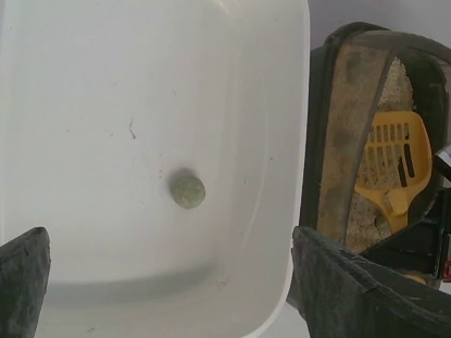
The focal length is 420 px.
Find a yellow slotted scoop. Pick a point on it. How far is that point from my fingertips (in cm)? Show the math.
Where the fingertips would meet: pixel (169, 237), depth ≈ 14.9 cm
Yellow slotted scoop: pixel (396, 161), depth ≈ 53.1 cm
Forward = object depth - fingertip depth = 53.1 - 14.9 = 38.2 cm
Right of the fingertips ≈ 28.0 cm
Down from the fingertips ≈ -4.8 cm
Total distance = √(forward² + right² + down²) = √(38.2² + 28.0² + (-4.8)²) = 47.6 cm
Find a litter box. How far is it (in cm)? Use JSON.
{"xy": [147, 59], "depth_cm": 38.8}
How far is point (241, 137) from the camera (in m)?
0.442
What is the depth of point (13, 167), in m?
0.331
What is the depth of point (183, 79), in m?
0.410
